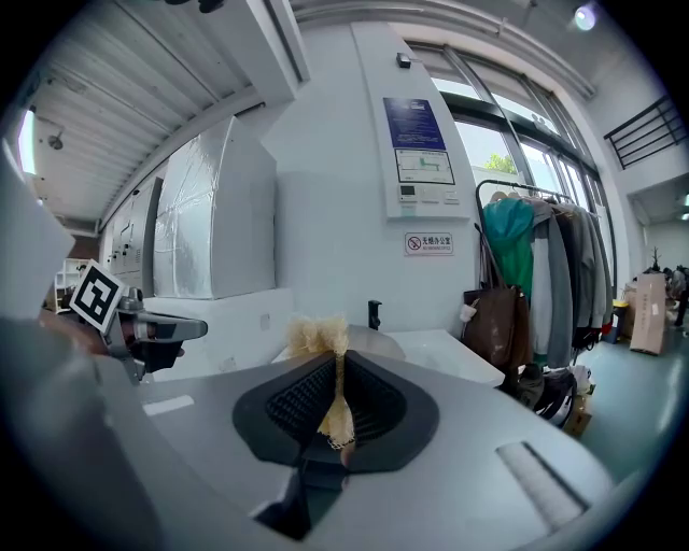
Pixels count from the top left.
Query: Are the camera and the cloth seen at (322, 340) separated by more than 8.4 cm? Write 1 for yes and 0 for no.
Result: 1
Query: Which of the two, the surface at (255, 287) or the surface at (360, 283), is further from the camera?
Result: Looks like the surface at (360, 283).
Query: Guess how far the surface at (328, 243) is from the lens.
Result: 78.9 cm or so.
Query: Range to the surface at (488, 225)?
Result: Roughly 62.8 cm from the viewpoint.
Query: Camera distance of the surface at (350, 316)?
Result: I'd say 77.2 cm.
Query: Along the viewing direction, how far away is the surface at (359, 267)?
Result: About 77.3 cm.
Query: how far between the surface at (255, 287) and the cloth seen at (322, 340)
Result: I get 59.4 cm.
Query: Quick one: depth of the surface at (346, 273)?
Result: The depth is 77.9 cm.
